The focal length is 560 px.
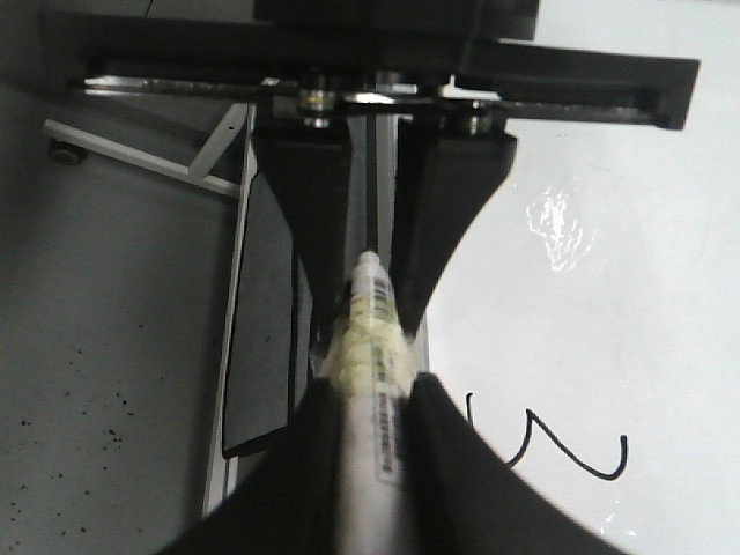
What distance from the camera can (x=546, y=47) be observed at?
129 mm

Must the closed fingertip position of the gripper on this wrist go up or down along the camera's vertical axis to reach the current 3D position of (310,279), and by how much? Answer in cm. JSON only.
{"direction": "up", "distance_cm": 2.8}

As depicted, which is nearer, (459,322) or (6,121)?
(459,322)

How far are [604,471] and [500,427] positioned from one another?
0.059 m

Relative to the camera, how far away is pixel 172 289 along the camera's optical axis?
1.166m

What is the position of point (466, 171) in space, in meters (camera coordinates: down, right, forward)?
(-0.022, 0.022, 0.134)

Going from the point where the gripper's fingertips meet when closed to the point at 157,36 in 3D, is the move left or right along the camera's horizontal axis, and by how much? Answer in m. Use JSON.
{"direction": "left", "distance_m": 0.048}

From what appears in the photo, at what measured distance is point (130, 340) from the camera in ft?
3.545

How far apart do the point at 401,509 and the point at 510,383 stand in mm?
270

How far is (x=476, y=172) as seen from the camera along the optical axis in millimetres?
135

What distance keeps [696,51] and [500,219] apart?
0.576 ft

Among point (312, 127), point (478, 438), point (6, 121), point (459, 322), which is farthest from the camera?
point (6, 121)

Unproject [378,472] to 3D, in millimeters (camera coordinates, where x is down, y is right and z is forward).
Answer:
(33, 1, 91)

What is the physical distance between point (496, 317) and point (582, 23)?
0.243 m

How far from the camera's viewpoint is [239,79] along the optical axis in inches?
5.17

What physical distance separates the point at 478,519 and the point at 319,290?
8.9 centimetres

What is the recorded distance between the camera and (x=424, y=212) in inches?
5.55

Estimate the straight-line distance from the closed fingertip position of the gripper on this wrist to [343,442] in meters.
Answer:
0.020

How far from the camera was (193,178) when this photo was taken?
1209 mm

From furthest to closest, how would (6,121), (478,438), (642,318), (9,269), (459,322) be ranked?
(6,121) > (9,269) > (459,322) > (642,318) > (478,438)

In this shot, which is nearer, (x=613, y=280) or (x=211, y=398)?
(x=613, y=280)

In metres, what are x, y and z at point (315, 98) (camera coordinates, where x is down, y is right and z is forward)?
(-0.038, -0.014, 0.130)

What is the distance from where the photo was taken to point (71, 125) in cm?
115.3

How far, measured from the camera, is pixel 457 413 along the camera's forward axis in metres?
0.096

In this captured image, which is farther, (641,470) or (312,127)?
(641,470)

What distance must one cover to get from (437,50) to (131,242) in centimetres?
115.4

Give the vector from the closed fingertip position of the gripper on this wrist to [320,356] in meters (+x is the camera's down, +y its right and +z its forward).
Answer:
(-0.008, -0.015, 0.030)
